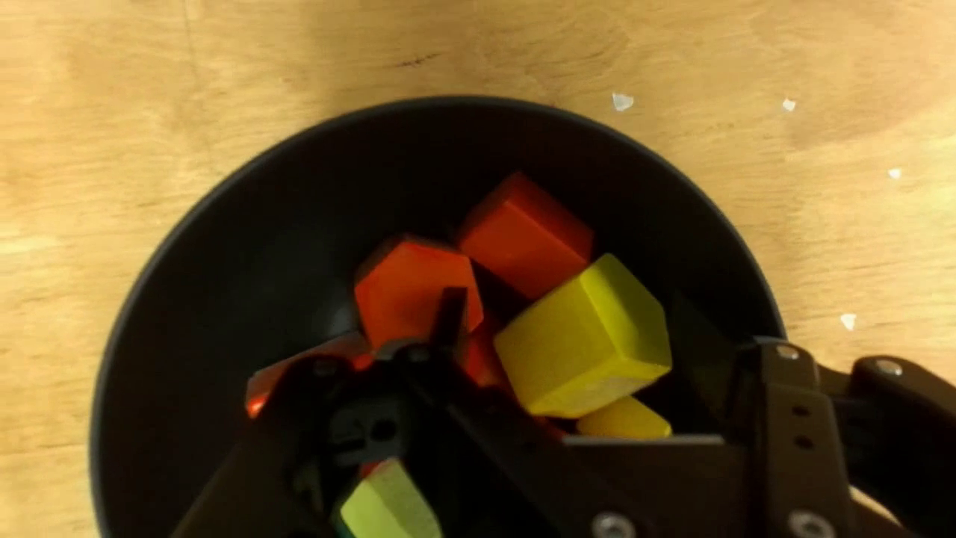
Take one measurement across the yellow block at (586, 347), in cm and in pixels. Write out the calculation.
True size ≈ 3.8 cm
Edge pixels: (549, 294), (620, 397)
Size in pixels = sqrt((620 - 549)^2 + (397 - 294)^2) = 125 px
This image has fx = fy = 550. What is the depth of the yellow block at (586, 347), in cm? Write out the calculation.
Distance from the camera = focal length * true size / size in pixels = 550 * 3.8 / 125 = 16.7 cm
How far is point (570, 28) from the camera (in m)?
0.190
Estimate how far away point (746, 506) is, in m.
0.081
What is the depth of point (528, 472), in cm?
7.9
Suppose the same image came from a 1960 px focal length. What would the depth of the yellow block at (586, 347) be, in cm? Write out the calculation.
Distance from the camera = focal length * true size / size in pixels = 1960 * 3.8 / 125 = 59.6 cm
